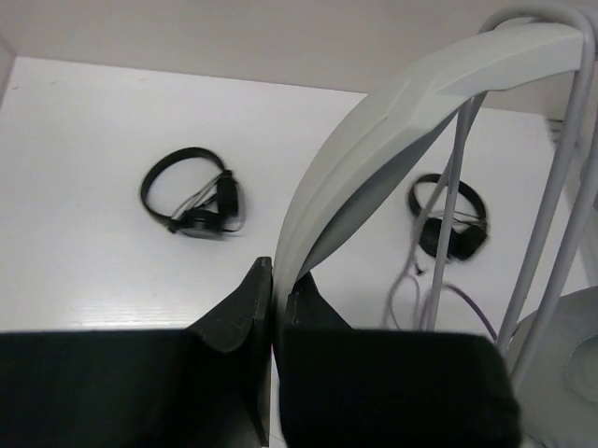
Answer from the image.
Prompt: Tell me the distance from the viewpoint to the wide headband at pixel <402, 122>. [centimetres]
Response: 9.1 cm

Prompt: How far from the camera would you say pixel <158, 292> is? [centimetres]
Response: 57.2 cm

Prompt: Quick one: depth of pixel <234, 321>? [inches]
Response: 3.4 in

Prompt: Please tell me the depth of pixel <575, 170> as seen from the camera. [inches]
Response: 31.4 in

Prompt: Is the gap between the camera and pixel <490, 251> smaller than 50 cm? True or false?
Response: false

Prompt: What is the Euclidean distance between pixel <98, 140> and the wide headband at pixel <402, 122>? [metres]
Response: 0.671 m

